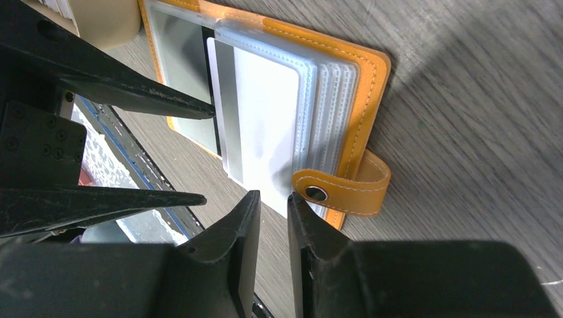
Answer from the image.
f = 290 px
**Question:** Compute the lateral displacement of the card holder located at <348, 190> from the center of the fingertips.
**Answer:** Should be 3.1 centimetres right.

